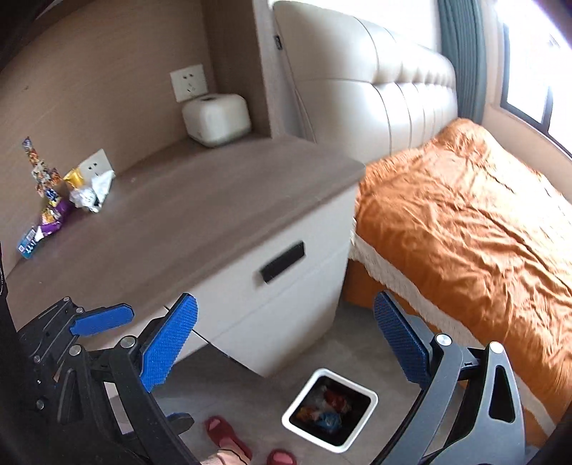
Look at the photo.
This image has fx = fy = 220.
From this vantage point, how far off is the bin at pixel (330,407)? ~60.3 cm
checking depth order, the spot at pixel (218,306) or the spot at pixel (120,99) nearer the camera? the spot at pixel (218,306)
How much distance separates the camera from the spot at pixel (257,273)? ~29.1 cm
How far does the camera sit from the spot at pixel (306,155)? ~33.7 cm
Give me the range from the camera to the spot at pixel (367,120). ~57.6 cm
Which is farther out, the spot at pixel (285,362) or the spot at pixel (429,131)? the spot at pixel (429,131)
